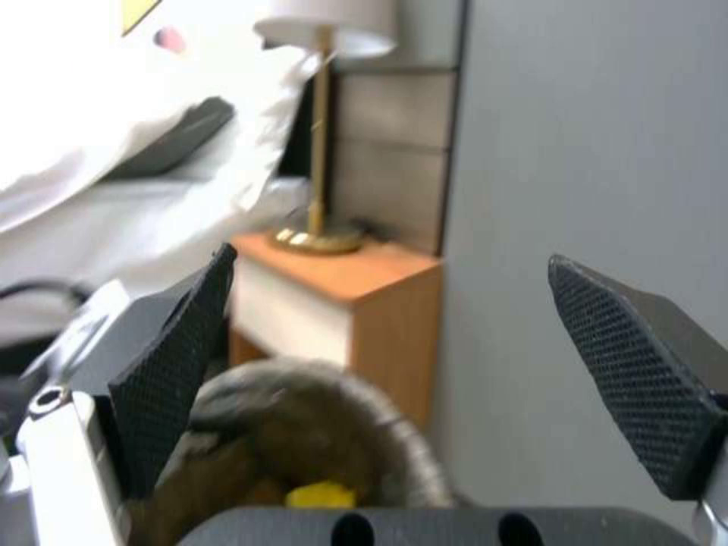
Determine whether the spot at (43, 291) is positioned at a distance of less than 100 cm from the camera.
A. Yes B. No
Answer: A. Yes
How far is the spot at (359, 26) from me, looking through this camera?
A. 63.1 cm B. 30.3 cm
Answer: A. 63.1 cm
The spot at (23, 156) or the spot at (142, 177), farther from camera?
A. the spot at (23, 156) B. the spot at (142, 177)
Answer: B. the spot at (142, 177)
Distance, the spot at (248, 238) to the spot at (520, 213)?
A. 57.6 cm B. 27.6 cm
Answer: A. 57.6 cm
